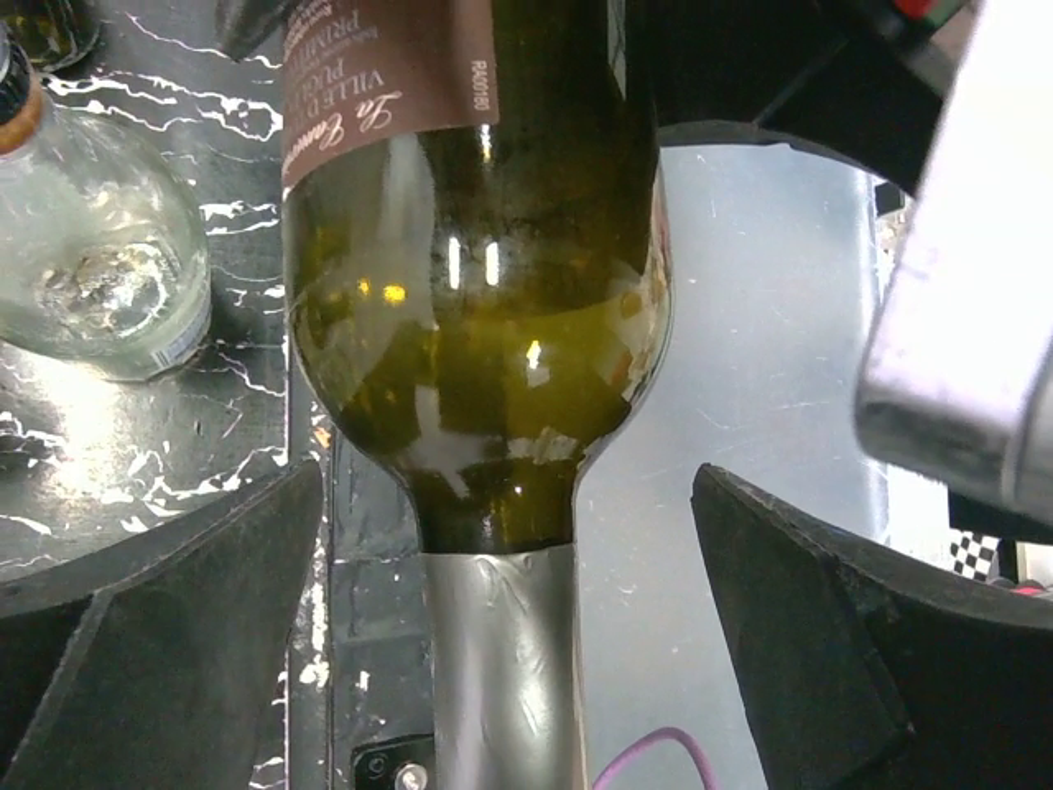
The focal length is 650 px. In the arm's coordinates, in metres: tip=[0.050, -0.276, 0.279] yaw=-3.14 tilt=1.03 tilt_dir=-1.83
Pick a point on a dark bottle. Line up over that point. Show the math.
Dark bottle: pixel (56, 32)
Where the gripper would land: (506, 478)
Error right in the image ~ -0.148 m
Error up in the image ~ 0.216 m
Image right, in the arm's axes = (cos(yaw), sin(yaw)) = (cos(-3.14), sin(-3.14)) = (-1.000, -0.002)
Image up, in the arm's axes = (-sin(yaw), cos(yaw)) = (0.002, -1.000)
Move = error right * image right + error up * image up = -0.148 * (-1.000, -0.002) + 0.216 * (0.002, -1.000) = (0.148, -0.216) m
Target = tip + move = (0.050, -0.276) + (0.148, -0.216) = (0.198, -0.492) m
Distance to move = sqrt(0.148**2 + (-0.216)**2) = 0.262 m
Already lined up (within 0.02 m)? 0.262 >= 0.02, so no
